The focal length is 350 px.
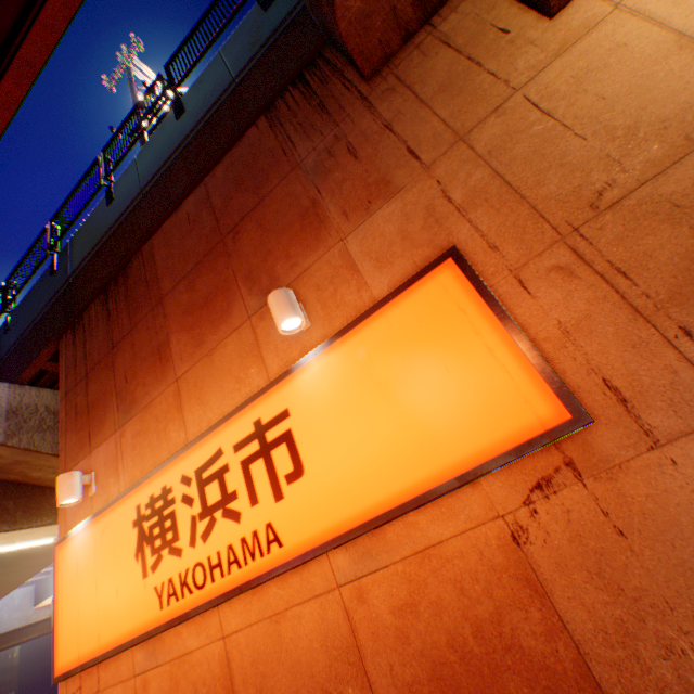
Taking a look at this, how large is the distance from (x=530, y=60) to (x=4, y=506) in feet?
40.1

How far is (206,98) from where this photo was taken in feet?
21.4

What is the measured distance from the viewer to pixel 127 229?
7031 mm

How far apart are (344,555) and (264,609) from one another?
1.05 metres

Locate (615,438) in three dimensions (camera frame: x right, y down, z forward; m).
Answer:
(1.74, 0.59, 2.25)

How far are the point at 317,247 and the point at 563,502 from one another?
332 centimetres

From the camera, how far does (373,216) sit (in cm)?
372

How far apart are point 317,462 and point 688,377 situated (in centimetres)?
270

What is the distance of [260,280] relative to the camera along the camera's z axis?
4418 millimetres

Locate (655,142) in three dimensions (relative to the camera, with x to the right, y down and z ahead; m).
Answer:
(2.25, -1.49, 2.53)

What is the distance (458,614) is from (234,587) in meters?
2.05

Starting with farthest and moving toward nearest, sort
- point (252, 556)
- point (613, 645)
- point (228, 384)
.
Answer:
point (228, 384) → point (252, 556) → point (613, 645)

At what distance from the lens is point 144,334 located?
5.57 meters

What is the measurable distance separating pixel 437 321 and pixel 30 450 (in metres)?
9.34

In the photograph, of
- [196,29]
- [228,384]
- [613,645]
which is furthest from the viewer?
[196,29]

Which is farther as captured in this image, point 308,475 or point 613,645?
point 308,475

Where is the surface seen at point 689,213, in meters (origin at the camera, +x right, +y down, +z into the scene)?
(2.30, -0.90, 2.33)

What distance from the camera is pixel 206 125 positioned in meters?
6.34

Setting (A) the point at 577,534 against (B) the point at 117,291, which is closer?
(A) the point at 577,534

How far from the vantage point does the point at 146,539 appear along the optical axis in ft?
13.3

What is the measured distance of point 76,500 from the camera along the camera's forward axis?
505cm

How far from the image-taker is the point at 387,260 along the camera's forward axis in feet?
11.5

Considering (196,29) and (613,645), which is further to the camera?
(196,29)
